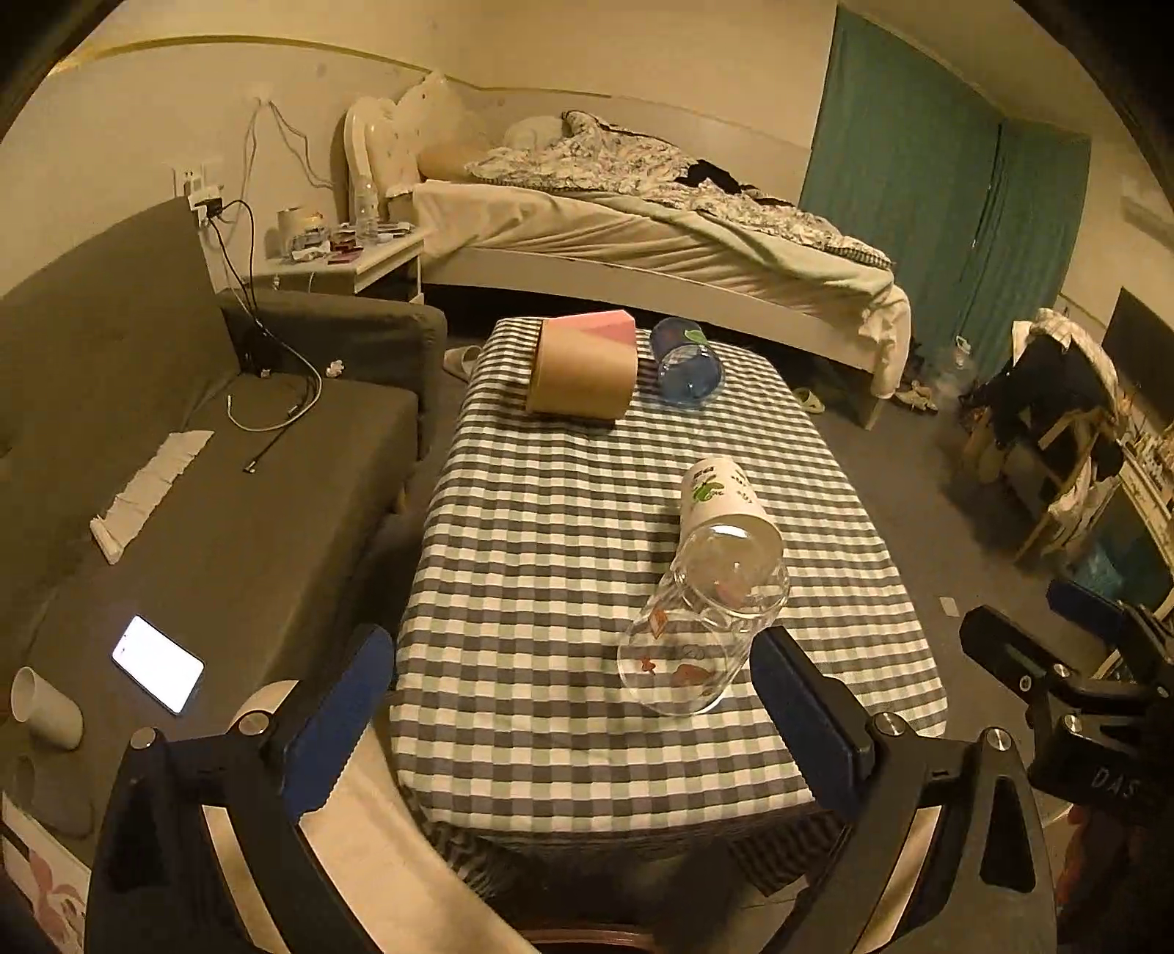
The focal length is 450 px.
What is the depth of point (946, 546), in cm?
114.0
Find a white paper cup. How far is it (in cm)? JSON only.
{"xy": [723, 506], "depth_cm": 26.7}
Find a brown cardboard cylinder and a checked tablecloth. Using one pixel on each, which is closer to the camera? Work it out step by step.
Brown cardboard cylinder: at (583, 371), depth ≈ 36.8 cm
Checked tablecloth: at (557, 528), depth ≈ 32.0 cm
Depths: 32.0 < 36.8
Answer: checked tablecloth
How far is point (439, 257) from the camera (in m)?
1.303
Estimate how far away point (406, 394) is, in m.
0.791
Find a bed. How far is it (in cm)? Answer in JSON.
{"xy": [661, 227], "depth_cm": 121.2}
